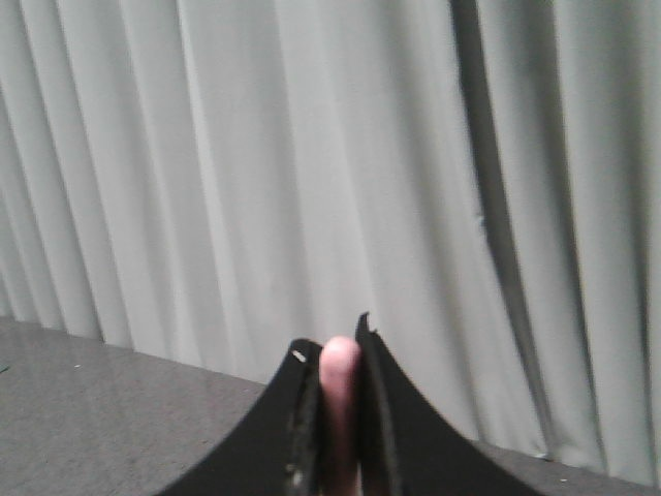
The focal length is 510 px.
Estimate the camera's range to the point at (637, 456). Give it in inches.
22.6

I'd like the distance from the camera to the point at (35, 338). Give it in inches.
48.1

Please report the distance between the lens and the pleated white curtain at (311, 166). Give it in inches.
28.3

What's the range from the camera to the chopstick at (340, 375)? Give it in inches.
3.8

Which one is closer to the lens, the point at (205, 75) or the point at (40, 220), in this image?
point at (205, 75)

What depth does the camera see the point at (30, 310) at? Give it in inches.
50.3

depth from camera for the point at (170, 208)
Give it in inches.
34.4

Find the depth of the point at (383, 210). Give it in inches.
25.8

